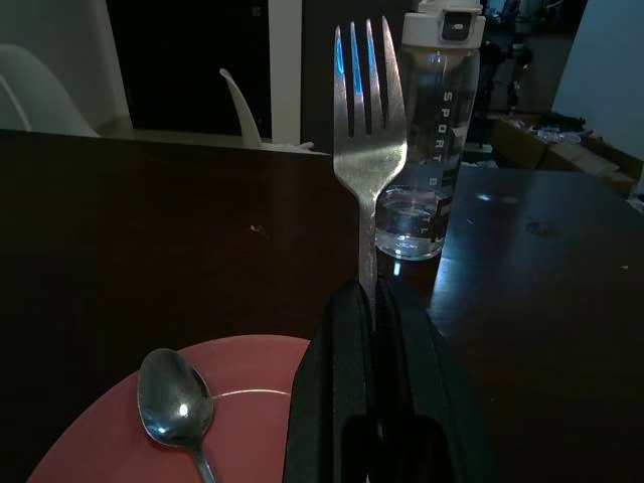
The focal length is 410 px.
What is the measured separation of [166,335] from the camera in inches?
11.79

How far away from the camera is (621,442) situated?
0.239 meters

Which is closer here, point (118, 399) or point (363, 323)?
point (363, 323)

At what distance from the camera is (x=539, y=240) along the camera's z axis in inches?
16.61

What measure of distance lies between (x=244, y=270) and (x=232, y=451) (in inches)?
7.12

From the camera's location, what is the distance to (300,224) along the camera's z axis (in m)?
0.445

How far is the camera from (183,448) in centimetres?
21.2

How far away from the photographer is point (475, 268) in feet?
1.258

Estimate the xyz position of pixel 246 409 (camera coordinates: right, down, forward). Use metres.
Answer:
(-0.044, 0.101, 0.236)

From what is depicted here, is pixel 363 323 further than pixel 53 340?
No

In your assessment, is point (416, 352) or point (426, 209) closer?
point (416, 352)

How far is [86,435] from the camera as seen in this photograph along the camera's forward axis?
0.692 ft

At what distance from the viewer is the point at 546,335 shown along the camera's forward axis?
0.311 metres

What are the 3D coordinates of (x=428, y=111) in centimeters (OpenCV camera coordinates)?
(8.4, -9.8, 32.4)

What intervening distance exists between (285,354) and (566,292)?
254 millimetres

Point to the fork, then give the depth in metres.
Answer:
[368, 130], 0.126 metres

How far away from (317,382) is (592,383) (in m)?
0.281

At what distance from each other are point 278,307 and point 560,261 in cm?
27.5
